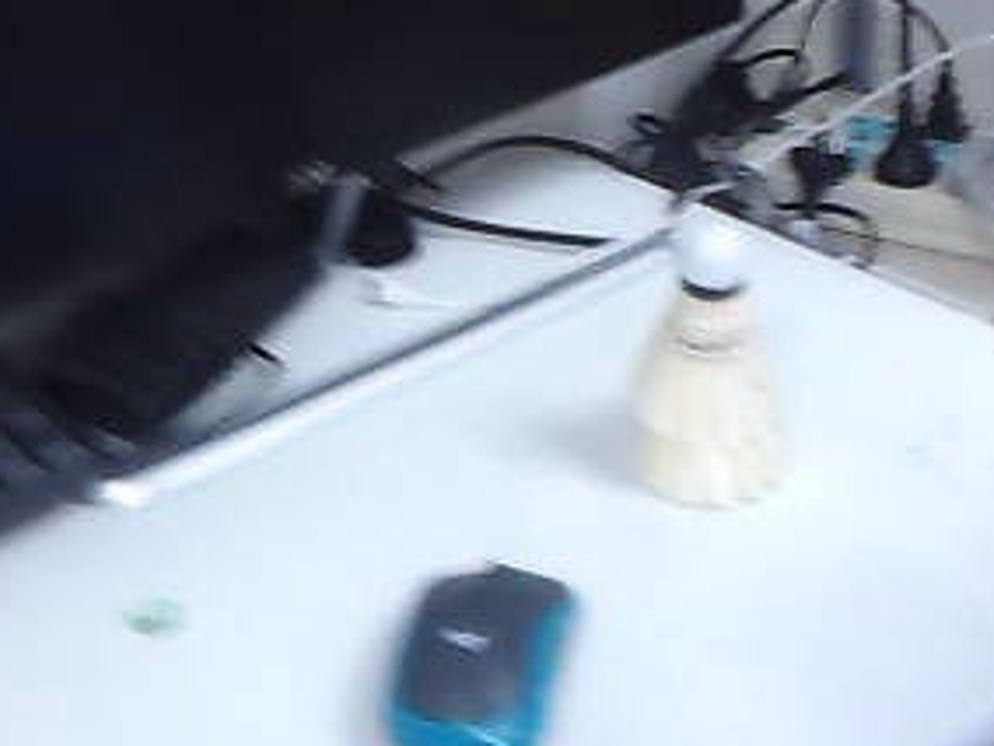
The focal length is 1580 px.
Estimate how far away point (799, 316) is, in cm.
73.9
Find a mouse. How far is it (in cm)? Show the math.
Position in the image: (484, 642)
Edge pixels: (402, 651), (547, 692)
Apparent span = sqrt((547 - 402)^2 + (692 - 651)^2) = 151 px
True span ≈ 4.9 cm
Depth = focal length * true span / apparent span = 1580 * 4.9 / 151 = 51.3 cm
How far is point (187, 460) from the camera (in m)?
0.68
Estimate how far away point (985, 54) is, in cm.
98.0
